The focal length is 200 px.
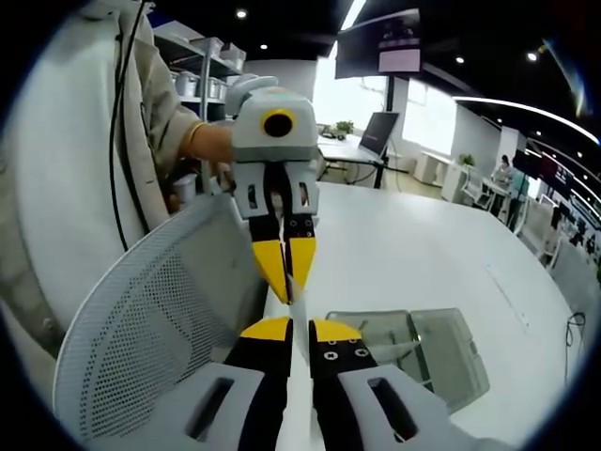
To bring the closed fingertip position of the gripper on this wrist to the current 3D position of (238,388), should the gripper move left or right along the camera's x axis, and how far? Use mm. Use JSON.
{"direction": "left", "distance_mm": 24}

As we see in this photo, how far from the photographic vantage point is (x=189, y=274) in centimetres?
19.8

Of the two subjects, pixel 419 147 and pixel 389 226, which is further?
pixel 419 147

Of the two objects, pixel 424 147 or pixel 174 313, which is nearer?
pixel 174 313

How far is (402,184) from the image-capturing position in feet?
11.612

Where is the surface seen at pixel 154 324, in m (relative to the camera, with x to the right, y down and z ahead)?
(-0.142, 0.091, 0.137)

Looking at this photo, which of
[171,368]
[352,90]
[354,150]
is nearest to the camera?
[171,368]

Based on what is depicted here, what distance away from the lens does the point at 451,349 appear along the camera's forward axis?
17.9cm

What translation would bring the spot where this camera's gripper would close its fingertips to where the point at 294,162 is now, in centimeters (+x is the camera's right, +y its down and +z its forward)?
(-1.1, -12.7, 5.8)

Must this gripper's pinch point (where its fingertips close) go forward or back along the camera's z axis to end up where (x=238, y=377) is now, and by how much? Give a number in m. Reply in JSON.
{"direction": "back", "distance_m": 0.075}

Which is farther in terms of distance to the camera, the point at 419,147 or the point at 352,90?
the point at 419,147

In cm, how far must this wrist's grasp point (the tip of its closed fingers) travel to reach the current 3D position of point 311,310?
16.4

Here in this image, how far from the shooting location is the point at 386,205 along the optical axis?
64.5 cm

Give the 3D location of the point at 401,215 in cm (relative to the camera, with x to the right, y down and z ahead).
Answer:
(32.4, -4.7, 58.4)

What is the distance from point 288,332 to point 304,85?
497.7 cm

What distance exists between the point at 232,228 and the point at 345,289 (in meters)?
0.205

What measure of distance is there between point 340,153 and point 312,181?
0.752 meters

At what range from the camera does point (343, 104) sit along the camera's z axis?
3.831 m

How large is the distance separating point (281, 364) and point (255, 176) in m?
0.150

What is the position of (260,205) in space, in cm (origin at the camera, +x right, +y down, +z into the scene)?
(-3.3, -2.0, 16.0)

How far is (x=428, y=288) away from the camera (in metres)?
0.318

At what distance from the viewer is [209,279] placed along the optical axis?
223 millimetres

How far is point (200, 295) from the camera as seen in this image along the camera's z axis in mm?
204

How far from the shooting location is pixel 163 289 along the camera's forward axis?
0.530 ft

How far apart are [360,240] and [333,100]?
455.0 cm

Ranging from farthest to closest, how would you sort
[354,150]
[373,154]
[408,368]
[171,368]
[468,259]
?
[354,150] → [373,154] → [468,259] → [408,368] → [171,368]

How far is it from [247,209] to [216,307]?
14.4cm
